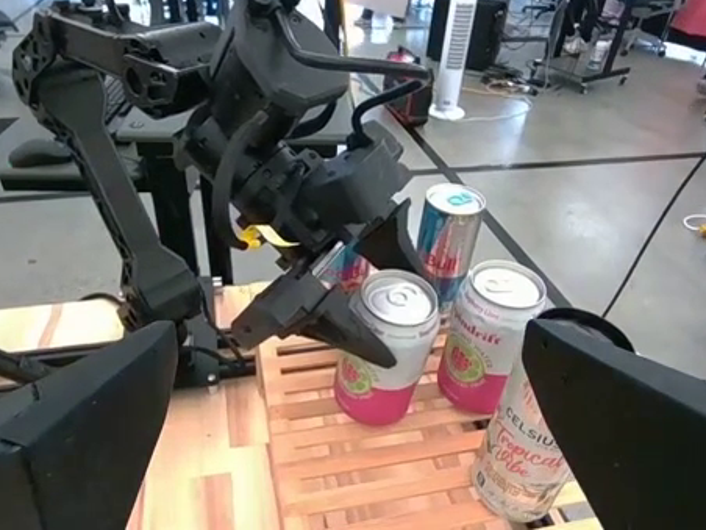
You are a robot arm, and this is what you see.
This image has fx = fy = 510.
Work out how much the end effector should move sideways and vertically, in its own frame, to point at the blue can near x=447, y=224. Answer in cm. 11.1 cm right, then 7.8 cm down
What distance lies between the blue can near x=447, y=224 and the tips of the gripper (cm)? roughly 35.1 cm
